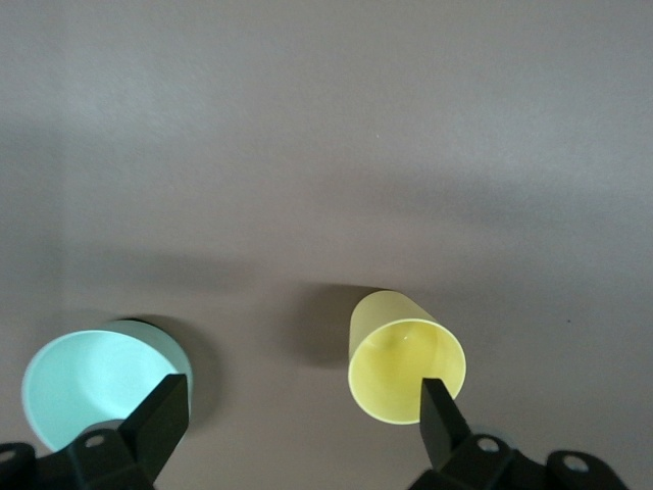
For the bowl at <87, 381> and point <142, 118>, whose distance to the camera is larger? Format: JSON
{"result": "bowl at <87, 381>"}
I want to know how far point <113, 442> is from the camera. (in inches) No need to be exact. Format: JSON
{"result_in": 4}
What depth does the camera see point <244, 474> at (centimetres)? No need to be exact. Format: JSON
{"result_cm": 36}
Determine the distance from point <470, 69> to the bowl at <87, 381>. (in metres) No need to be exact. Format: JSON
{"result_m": 0.39}
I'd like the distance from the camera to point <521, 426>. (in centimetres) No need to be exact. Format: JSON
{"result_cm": 36}
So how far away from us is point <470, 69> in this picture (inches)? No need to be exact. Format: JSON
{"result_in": 11}
